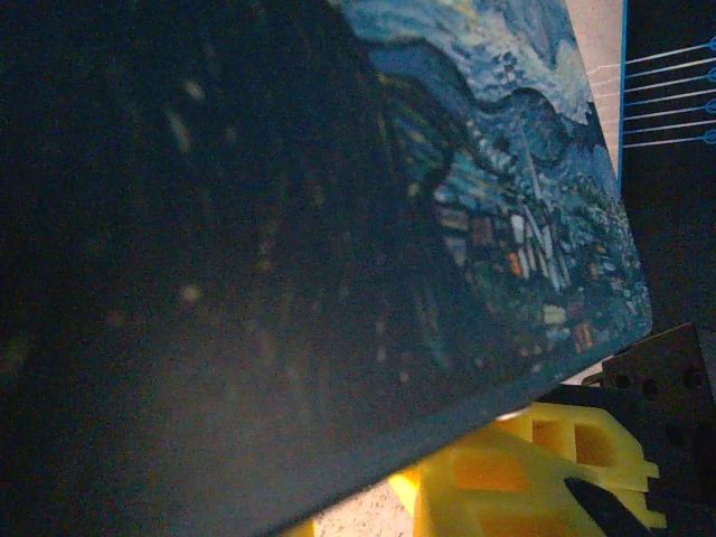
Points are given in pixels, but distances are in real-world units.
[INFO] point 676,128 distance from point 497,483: 66.0 cm.
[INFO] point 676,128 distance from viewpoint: 55.7 cm.
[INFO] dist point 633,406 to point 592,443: 1.6 cm.
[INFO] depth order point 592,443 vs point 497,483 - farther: Point 592,443.
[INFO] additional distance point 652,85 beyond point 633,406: 45.0 cm.
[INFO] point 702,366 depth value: 12.4 cm.
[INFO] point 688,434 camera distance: 12.0 cm.
